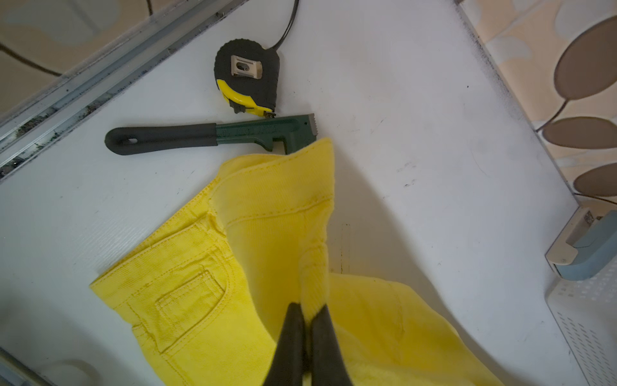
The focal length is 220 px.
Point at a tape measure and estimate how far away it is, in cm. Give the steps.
Position in the image: (247, 65)
Endpoints: (221, 47), (279, 59)
Size in pixels = √((279 − 221)² + (59 − 47)²) = 59 px
Actual size ≈ 6.2 cm
Distance = focal length × actual size / size in pixels = 220 × 6.2 / 59 = 23.1 cm
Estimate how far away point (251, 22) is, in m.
0.268
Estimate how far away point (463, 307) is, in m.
0.339
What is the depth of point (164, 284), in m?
0.233
